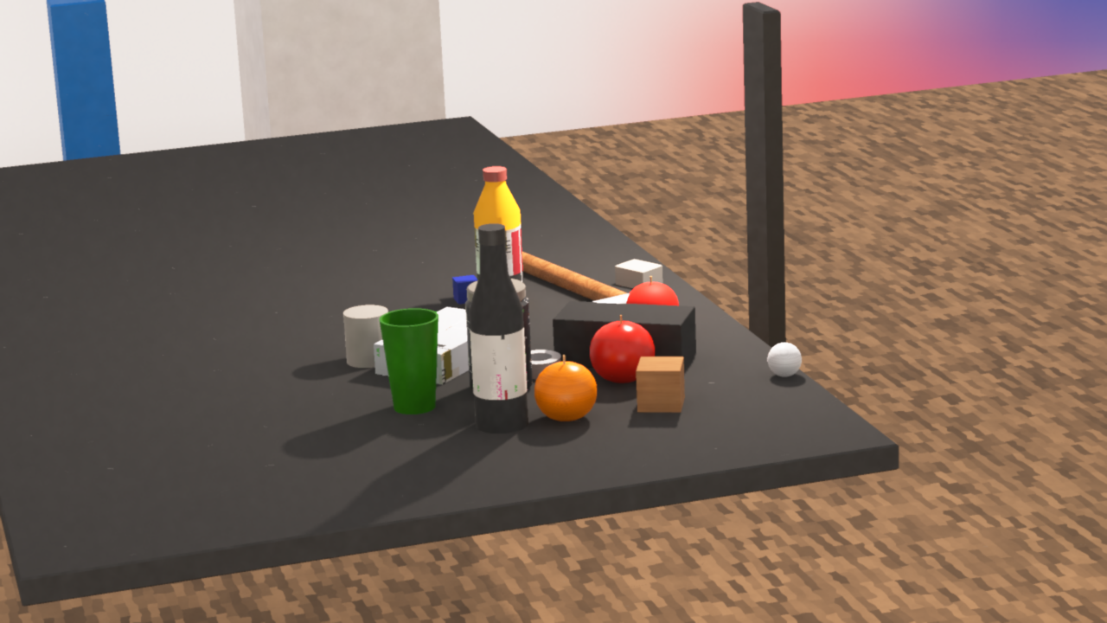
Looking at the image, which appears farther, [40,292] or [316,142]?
[316,142]

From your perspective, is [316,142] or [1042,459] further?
[1042,459]

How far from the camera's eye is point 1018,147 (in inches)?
286.06

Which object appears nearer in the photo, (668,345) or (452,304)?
(668,345)

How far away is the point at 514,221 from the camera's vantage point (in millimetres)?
3156

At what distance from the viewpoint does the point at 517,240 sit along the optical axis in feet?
10.392

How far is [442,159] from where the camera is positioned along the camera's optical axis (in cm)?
399.1

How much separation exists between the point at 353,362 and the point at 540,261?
0.408 m

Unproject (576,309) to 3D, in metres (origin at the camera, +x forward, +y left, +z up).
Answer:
(2.983, -0.028, 0.003)

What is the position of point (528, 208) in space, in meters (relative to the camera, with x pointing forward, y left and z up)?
(3.672, 0.037, 0.153)

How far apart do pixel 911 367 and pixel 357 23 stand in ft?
5.138

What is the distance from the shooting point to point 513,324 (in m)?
2.719

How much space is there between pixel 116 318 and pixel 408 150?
0.934m

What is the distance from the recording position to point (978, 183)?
6887mm

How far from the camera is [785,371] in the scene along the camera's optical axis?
2.876 metres

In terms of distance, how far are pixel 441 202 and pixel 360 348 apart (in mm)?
780

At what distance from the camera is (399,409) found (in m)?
2.828
